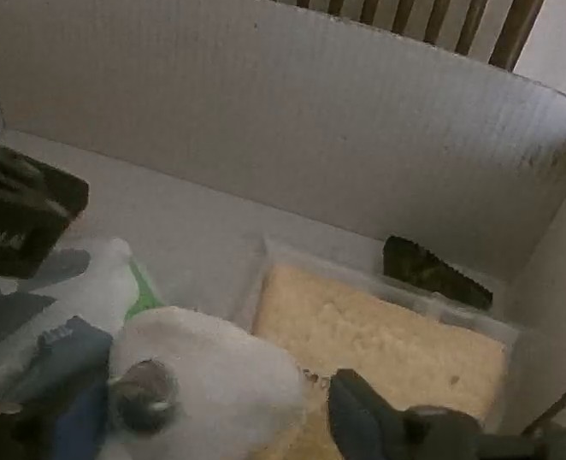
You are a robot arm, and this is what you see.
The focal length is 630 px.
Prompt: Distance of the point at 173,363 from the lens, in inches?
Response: 5.0in

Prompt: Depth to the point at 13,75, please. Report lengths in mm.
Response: 285mm

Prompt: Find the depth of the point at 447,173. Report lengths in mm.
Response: 258mm

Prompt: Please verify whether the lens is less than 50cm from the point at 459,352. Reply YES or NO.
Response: YES

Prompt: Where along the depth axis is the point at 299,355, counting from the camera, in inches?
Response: 6.9in

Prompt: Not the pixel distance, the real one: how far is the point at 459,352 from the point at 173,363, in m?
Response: 0.096m

